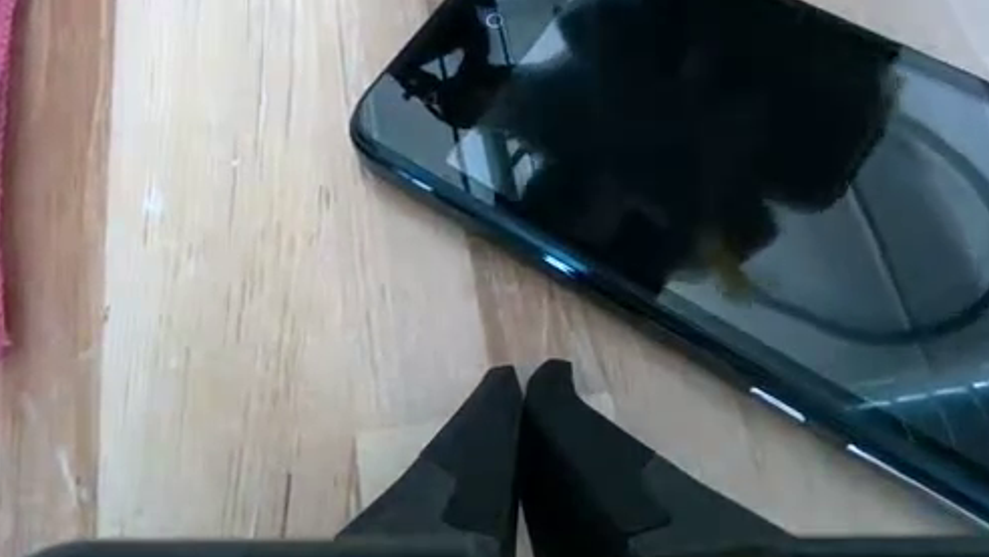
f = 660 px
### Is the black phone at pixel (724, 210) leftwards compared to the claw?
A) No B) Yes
A

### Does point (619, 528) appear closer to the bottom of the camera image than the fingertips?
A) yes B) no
A

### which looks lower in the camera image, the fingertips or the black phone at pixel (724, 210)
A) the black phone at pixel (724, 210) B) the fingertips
B

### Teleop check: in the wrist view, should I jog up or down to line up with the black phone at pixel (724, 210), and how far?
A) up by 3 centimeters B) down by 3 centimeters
A

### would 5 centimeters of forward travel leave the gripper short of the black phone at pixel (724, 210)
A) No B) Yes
A

